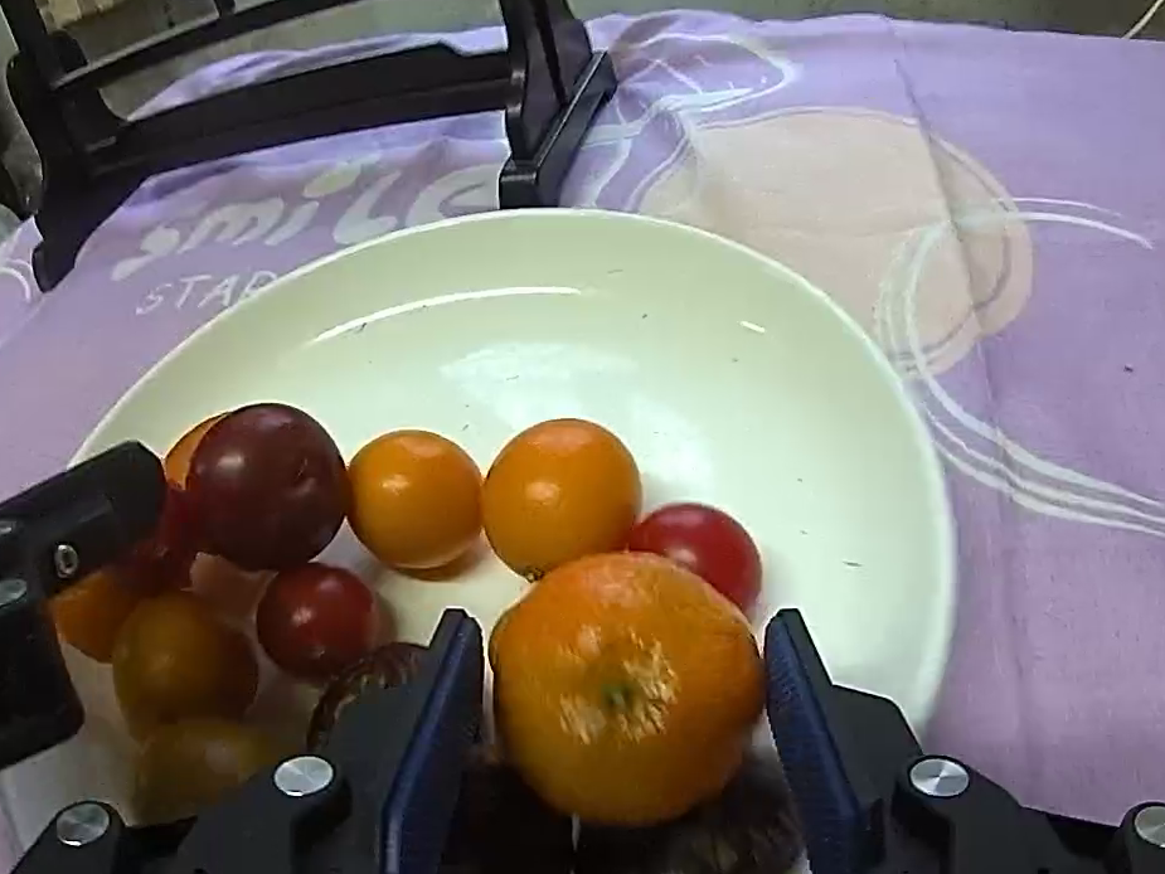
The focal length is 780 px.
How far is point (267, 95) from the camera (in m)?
0.366
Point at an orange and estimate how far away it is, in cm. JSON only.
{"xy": [624, 664], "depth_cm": 10.7}
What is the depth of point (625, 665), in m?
0.107
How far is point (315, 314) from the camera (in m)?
0.260
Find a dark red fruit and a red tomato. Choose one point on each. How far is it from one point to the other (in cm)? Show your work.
Dark red fruit: at (267, 481), depth ≈ 15.7 cm
Red tomato: at (700, 539), depth ≈ 16.3 cm
Gap across the image ≈ 9.5 cm
Depth gap = 16.3 − 15.7 = 0.6 cm
Straight-line distance = √(gap across the image² + depth gap²) = √(9.5² + 0.6²) = 9.5 cm
